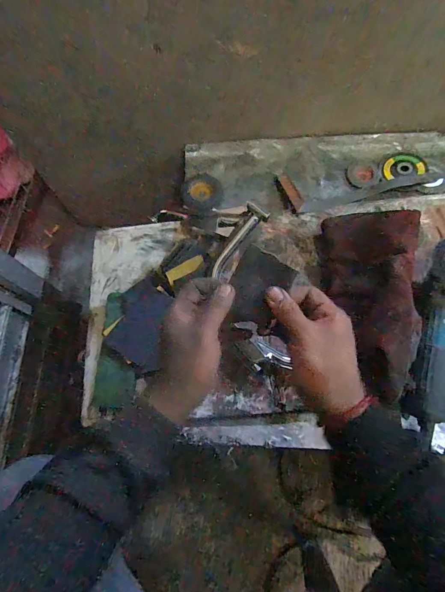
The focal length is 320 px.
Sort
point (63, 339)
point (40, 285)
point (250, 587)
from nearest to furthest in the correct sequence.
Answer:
point (250, 587) < point (40, 285) < point (63, 339)

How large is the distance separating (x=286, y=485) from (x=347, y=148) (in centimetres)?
63.7

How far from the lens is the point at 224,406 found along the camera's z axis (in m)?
0.49

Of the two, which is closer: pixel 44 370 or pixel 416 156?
pixel 416 156

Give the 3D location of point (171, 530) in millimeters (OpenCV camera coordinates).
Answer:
(-67, 306, 421)

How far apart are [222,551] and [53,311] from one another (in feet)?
2.08

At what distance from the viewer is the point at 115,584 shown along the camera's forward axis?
0.35 meters

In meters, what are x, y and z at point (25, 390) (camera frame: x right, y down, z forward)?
(-0.435, 0.208, 0.714)

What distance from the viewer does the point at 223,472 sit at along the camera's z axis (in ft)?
1.53

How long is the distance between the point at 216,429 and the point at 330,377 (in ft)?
0.87

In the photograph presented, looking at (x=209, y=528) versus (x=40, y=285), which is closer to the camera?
(x=209, y=528)

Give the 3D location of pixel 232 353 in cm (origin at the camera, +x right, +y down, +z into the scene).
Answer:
(1.6, 9.0, 50.1)

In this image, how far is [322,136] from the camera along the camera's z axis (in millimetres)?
685

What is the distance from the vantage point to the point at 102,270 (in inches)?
23.21

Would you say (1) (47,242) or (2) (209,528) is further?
(1) (47,242)

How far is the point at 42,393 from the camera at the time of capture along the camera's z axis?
760 mm

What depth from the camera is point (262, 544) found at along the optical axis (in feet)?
1.36

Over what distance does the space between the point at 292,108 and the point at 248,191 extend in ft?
0.61

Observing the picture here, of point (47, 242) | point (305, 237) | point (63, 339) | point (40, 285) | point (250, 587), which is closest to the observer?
point (250, 587)

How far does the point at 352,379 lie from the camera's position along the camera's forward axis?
286 mm

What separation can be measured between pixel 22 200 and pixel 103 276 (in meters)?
0.56

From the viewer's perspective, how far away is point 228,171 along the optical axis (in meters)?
0.68

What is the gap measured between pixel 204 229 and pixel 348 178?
0.32 metres
